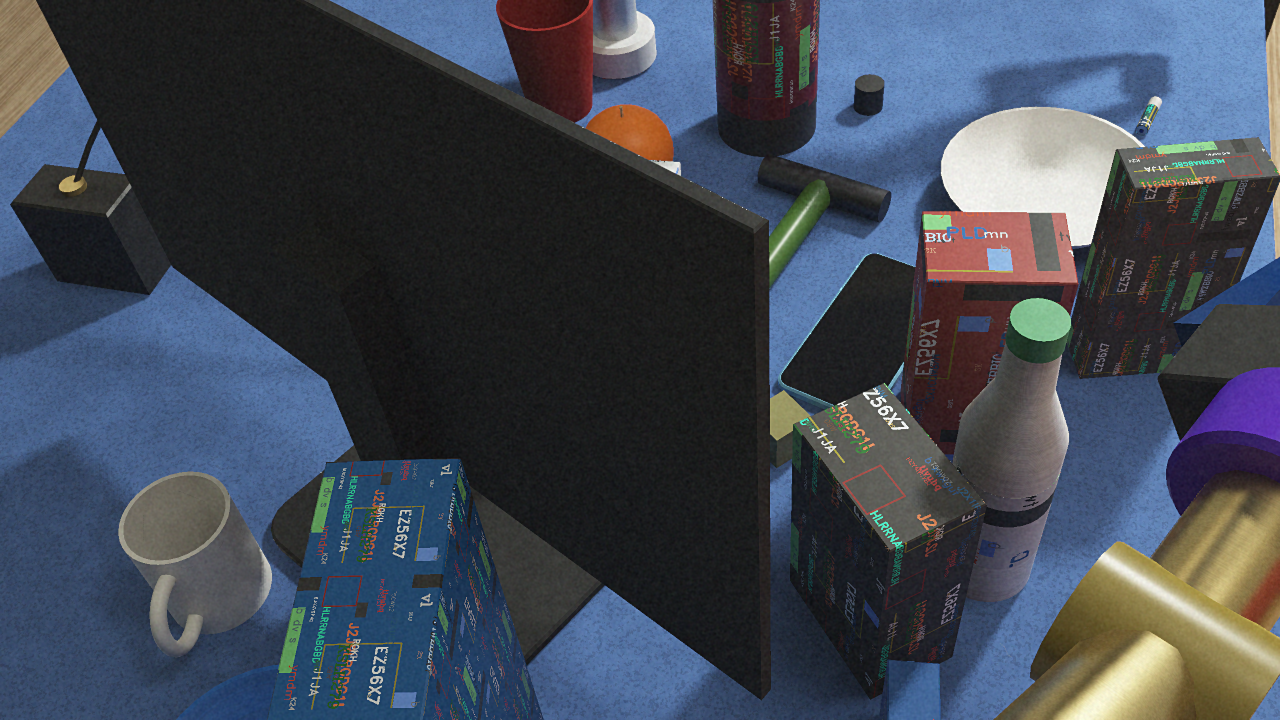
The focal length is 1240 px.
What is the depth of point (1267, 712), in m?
0.72
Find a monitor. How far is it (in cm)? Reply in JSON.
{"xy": [468, 296], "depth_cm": 57.7}
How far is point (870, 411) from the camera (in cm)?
68.2
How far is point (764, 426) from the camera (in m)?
0.48
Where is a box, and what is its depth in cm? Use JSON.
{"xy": [975, 304], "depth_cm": 74.1}
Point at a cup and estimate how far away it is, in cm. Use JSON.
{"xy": [552, 52], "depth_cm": 106.7}
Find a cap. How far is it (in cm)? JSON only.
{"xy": [868, 94], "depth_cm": 109.5}
